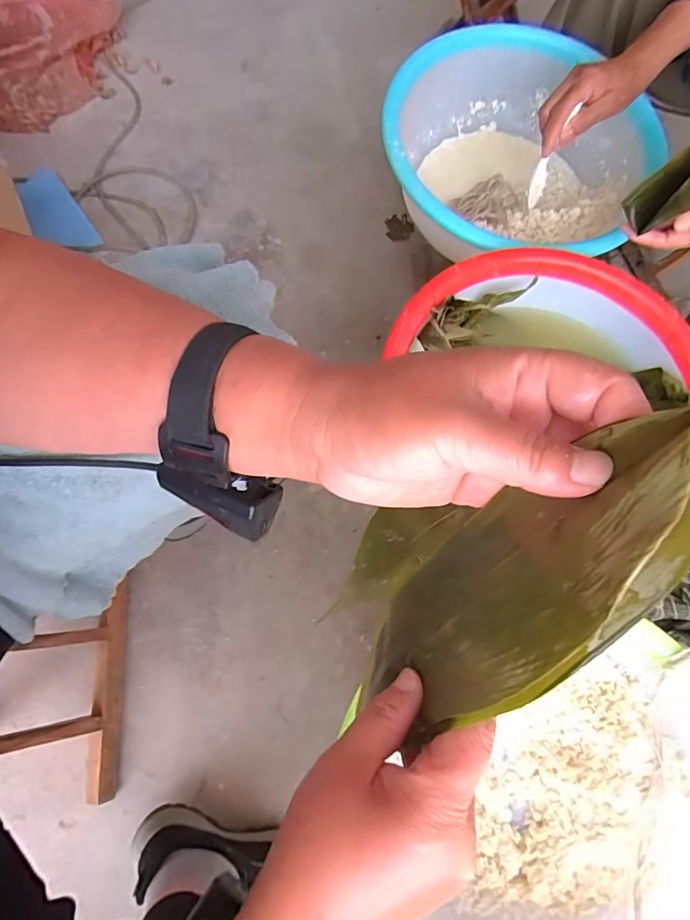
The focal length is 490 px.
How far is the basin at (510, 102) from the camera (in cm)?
65.0
